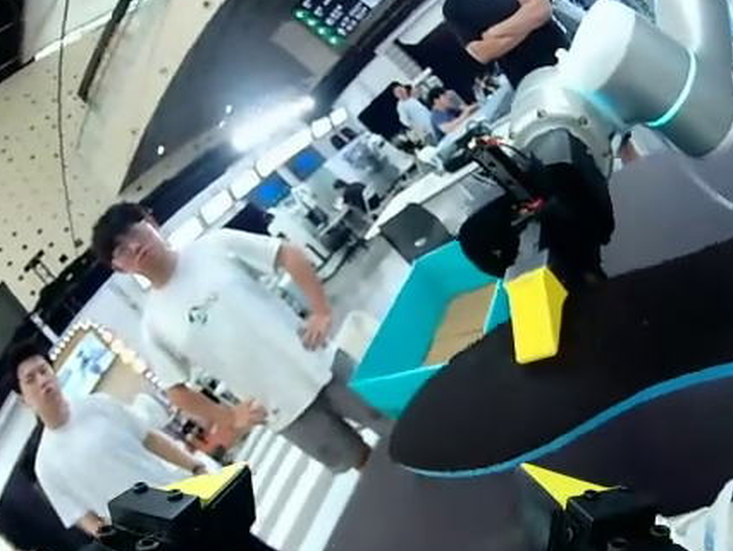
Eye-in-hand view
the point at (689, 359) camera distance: 8 cm
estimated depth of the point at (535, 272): 15 cm
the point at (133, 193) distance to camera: 594 cm
